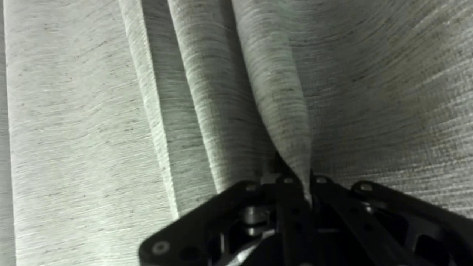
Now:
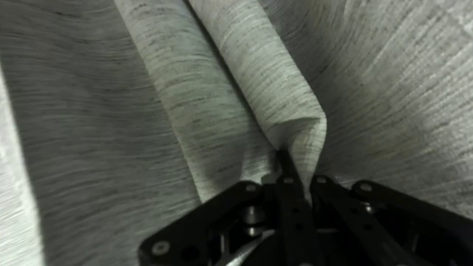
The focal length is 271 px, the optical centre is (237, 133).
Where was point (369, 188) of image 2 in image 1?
on the gripper
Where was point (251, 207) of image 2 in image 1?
on the gripper
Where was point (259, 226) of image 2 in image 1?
on the gripper
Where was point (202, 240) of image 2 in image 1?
on the gripper
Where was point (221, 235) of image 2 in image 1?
on the gripper
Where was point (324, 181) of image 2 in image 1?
on the gripper
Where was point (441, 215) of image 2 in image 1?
on the gripper
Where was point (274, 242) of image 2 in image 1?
on the gripper
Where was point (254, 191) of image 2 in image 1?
on the gripper
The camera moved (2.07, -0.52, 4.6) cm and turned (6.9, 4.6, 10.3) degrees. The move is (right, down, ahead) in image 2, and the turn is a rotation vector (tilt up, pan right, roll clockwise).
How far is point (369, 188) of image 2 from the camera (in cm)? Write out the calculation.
Same point in image 1: it moves with the camera, so can't triangulate
Depth ~ 11.8 cm
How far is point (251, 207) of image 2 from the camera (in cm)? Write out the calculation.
Same point in image 1: it moves with the camera, so can't triangulate
Depth ~ 11.7 cm
